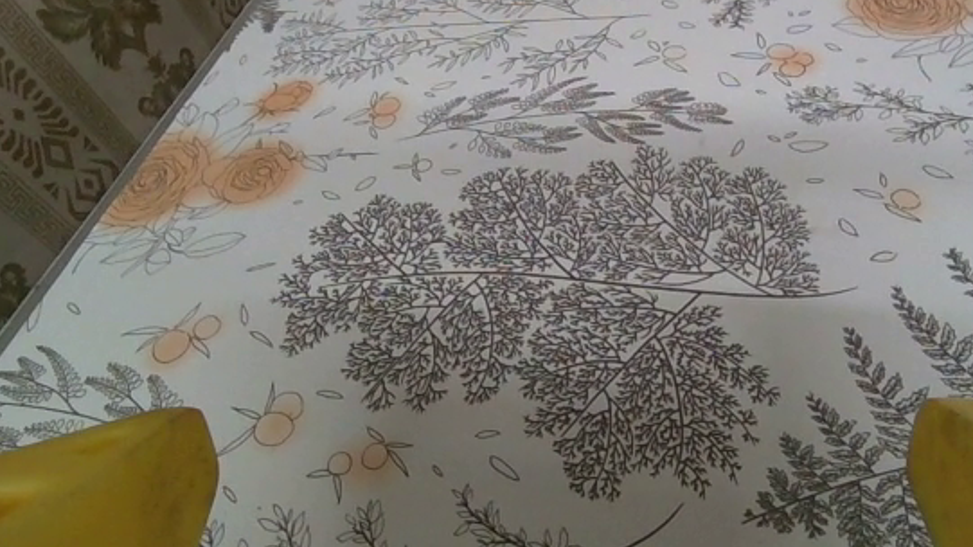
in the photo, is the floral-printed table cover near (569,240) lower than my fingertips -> No.
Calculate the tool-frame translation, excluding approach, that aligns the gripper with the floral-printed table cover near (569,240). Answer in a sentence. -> It's 0.5 centimeters right and 3.5 centimeters down in the gripper's frame.
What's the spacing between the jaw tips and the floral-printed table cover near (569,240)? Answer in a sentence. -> The gap is 11.5 centimeters.
